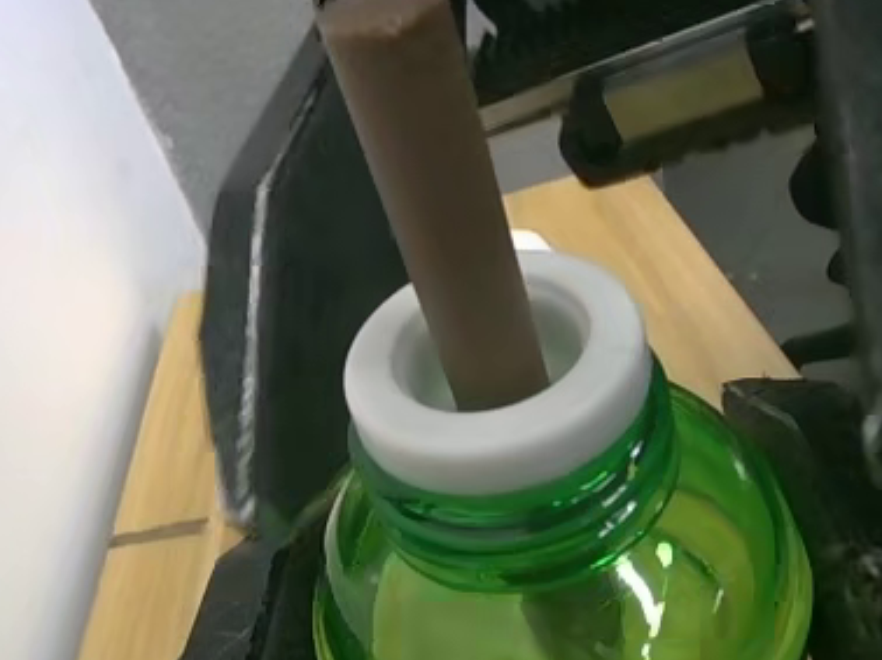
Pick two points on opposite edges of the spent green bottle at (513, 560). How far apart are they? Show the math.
Physical size ~ 4.0 cm
Edge pixels: (325, 539), (810, 594)
Size in pixels = sqrt((810 - 325)**2 + (594 - 539)**2) = 488 px
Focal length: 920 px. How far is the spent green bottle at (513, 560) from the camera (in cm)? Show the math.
Depth = focal length * physical size / size in pixels = 920 * 4.0 / 488 = 7.5 cm
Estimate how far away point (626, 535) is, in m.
0.07
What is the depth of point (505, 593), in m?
0.07
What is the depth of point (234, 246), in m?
0.08
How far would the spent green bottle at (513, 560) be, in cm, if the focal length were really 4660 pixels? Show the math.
Depth = focal length * physical size / size in pixels = 4660 * 4.0 / 488 = 38.2 cm
